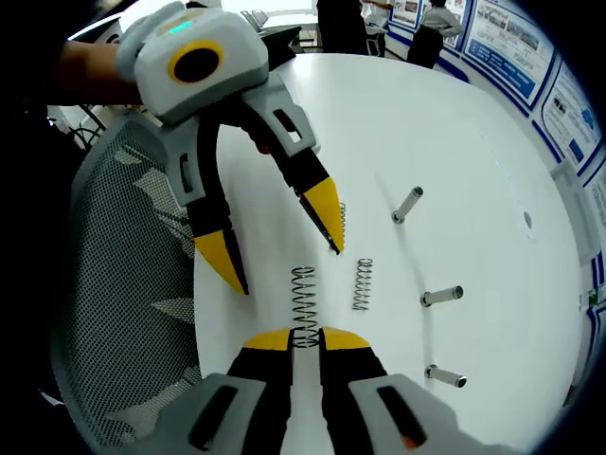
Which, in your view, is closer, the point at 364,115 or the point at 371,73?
the point at 364,115

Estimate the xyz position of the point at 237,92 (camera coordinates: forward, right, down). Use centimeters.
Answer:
(9.8, -4.4, -9.0)

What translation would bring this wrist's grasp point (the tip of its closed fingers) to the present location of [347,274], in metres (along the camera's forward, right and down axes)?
(0.070, 0.037, -0.022)

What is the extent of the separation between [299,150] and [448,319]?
0.23 metres

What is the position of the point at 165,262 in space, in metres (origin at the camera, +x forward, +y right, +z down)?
(0.201, -0.174, 0.034)

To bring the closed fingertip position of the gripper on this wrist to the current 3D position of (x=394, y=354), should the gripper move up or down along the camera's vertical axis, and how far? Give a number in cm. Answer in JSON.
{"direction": "down", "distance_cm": 5.7}

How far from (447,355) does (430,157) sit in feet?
0.92

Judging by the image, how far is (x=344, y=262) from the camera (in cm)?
20.0

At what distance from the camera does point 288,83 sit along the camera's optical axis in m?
0.36

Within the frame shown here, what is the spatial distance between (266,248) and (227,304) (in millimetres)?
72

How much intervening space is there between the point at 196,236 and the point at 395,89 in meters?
0.51

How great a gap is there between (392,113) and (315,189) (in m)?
0.32

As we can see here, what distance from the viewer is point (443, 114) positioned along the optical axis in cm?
32.0

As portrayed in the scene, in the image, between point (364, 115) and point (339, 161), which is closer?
point (339, 161)

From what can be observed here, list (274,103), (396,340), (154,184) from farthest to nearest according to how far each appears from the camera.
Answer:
(154,184) > (396,340) > (274,103)

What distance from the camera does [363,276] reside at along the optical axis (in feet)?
0.64

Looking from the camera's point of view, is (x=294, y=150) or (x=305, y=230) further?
(x=305, y=230)

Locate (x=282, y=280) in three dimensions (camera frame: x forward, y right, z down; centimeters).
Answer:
(19.5, -2.4, 4.5)

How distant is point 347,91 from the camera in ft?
1.10

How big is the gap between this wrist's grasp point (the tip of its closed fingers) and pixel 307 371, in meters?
0.08

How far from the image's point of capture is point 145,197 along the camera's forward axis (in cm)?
18.6

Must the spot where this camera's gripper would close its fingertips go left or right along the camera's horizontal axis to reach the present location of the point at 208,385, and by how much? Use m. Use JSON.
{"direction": "left", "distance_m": 0.036}

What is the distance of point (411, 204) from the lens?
7.06 inches

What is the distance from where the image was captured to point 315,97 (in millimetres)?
324

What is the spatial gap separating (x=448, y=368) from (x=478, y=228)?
0.632 feet

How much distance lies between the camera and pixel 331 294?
0.19 metres

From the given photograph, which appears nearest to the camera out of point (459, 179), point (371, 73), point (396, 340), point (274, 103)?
point (274, 103)
